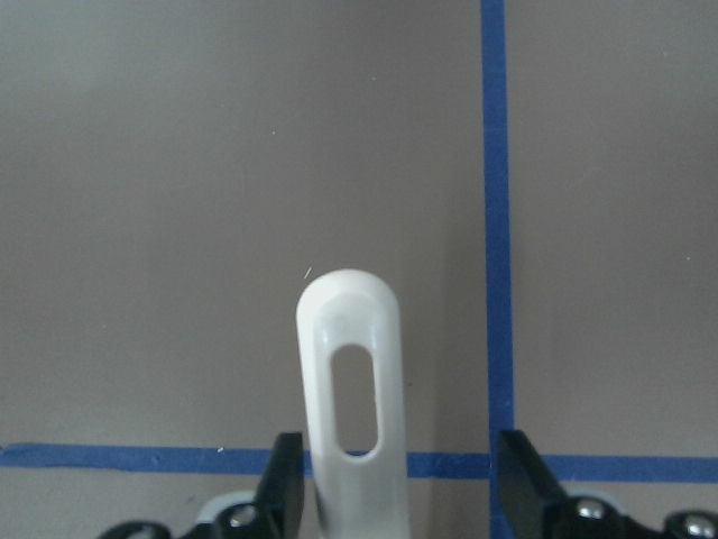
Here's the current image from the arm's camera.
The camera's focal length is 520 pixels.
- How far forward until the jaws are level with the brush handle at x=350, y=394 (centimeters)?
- 4.3 centimeters forward.
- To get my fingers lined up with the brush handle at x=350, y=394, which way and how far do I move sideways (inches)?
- About 0.7 inches to the left, I think.
